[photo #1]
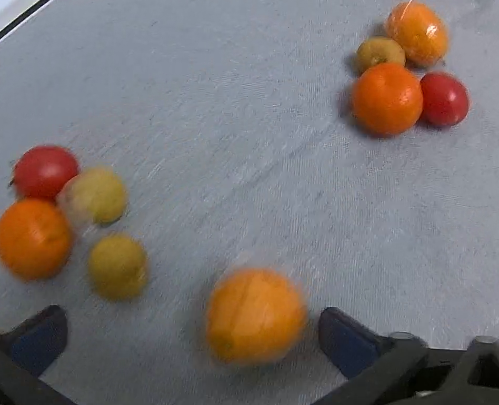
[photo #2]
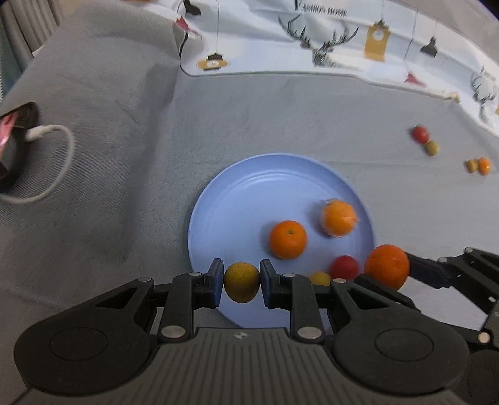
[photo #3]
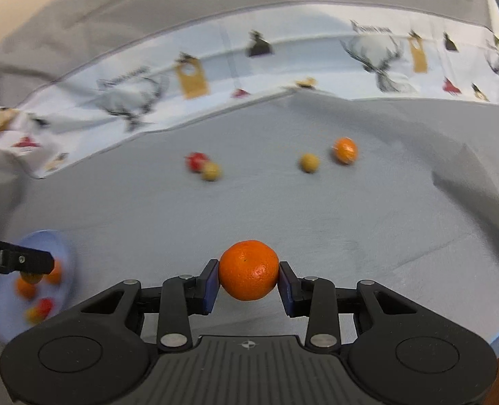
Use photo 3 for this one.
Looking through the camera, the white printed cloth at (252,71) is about 0.531 meters away.
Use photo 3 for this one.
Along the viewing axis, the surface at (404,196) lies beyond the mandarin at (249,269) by 0.171 meters.
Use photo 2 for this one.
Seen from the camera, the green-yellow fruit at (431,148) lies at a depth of 0.299 meters.
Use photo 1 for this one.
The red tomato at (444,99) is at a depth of 0.177 meters.
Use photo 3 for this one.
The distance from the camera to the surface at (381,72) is 0.517 meters.
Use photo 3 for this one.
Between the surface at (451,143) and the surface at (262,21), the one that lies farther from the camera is the surface at (262,21).
